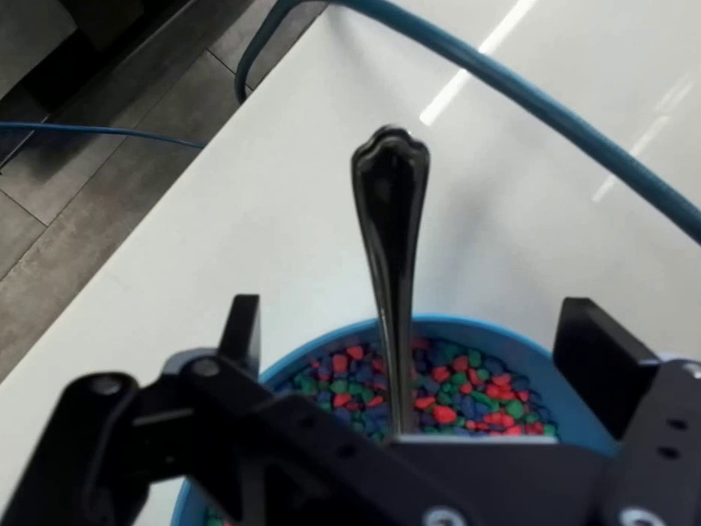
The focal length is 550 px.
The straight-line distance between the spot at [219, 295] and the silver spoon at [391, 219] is 0.108 metres.
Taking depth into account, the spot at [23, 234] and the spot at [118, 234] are 0.174 metres apart.
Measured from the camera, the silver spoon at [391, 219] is 0.166 metres away.
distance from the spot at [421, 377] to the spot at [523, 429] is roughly 0.048 metres
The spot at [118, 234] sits 1.038 metres from the camera.
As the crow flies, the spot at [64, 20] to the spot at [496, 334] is 1.060 metres.
